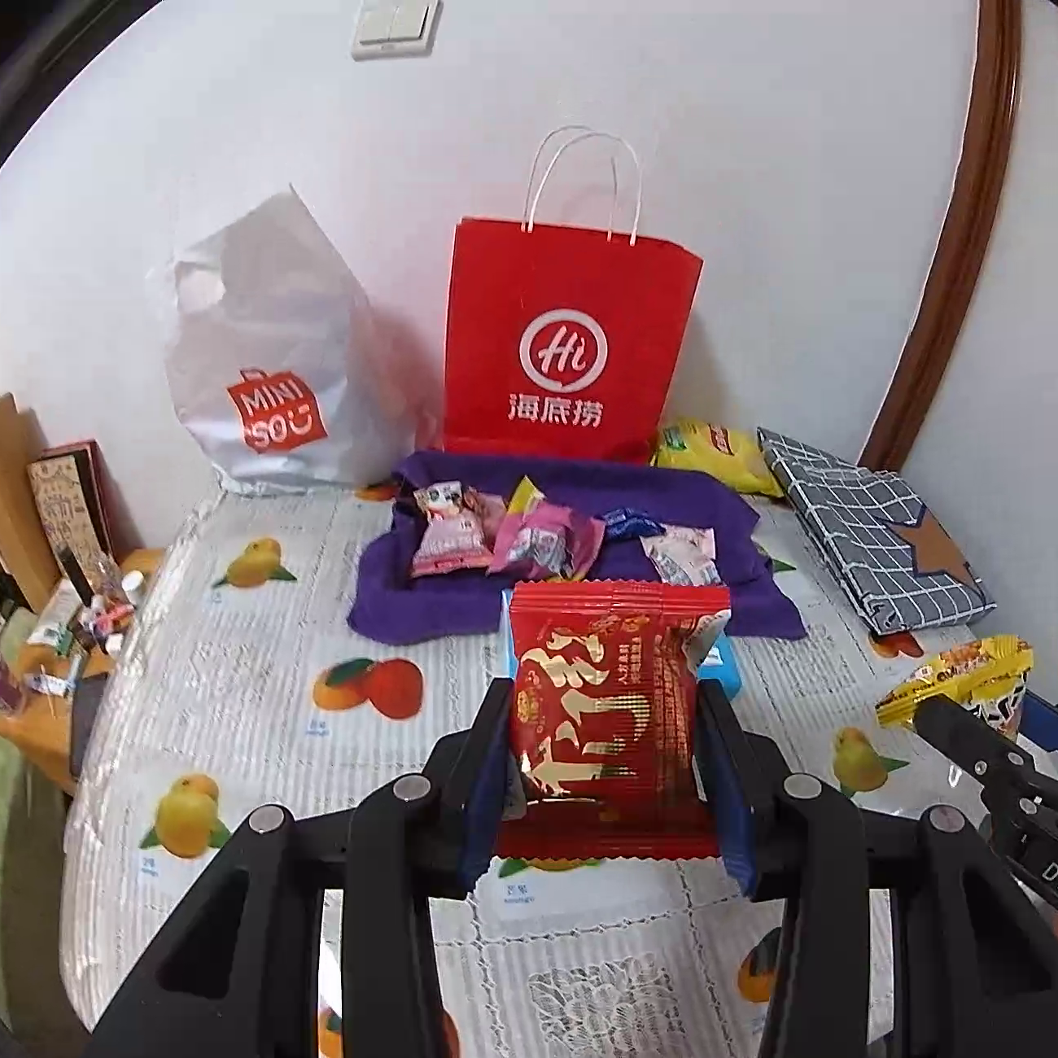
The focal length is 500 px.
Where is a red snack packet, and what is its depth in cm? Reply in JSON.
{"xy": [601, 725], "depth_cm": 9.6}
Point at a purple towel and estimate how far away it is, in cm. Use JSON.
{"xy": [393, 608], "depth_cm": 34.1}
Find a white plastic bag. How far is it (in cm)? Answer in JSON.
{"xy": [271, 351], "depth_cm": 32.7}
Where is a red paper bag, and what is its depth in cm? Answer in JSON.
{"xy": [565, 325], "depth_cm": 43.1}
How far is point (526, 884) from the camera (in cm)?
24.2
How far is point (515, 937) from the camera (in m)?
0.216
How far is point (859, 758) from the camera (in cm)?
34.9
